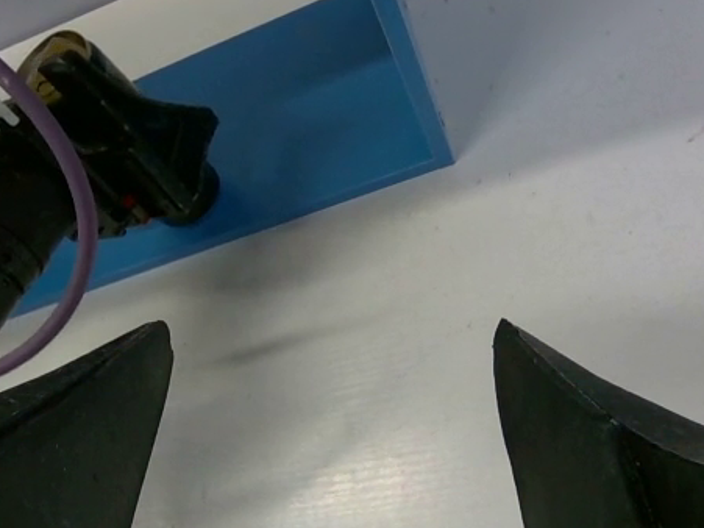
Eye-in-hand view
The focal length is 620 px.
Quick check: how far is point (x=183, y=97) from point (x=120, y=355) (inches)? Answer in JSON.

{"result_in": 17.4}

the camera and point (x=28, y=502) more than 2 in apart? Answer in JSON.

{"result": true}

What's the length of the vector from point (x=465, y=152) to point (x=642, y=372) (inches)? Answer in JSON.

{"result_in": 7.0}

